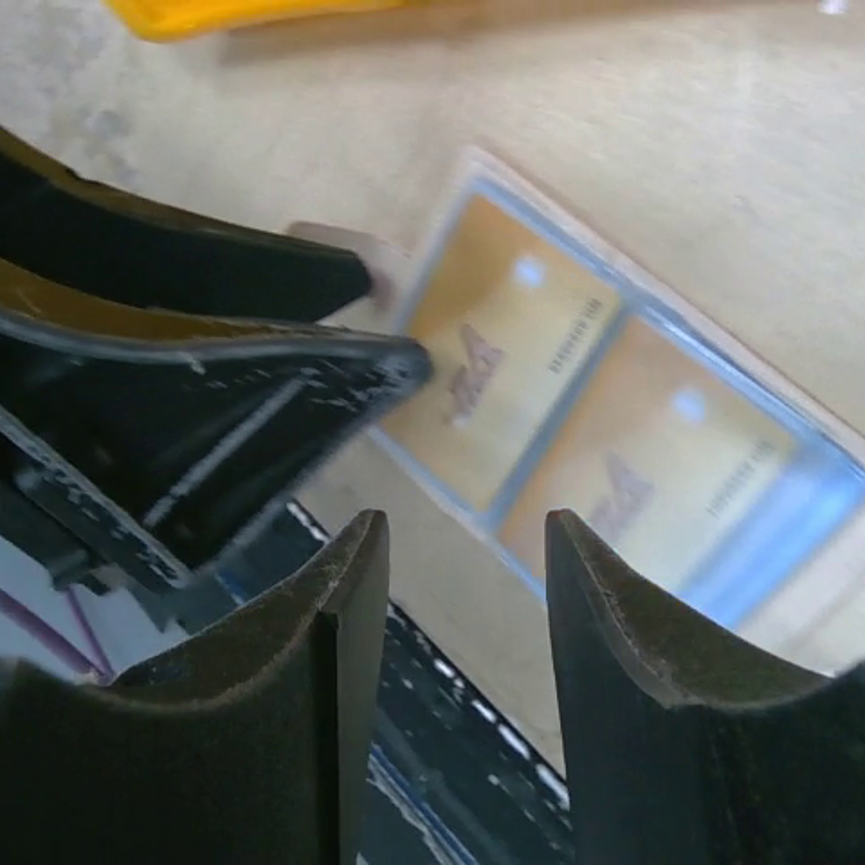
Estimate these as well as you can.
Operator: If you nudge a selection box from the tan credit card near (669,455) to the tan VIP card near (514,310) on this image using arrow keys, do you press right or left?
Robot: Left.
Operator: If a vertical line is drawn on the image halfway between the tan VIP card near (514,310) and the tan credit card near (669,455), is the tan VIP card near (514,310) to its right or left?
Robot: Left.
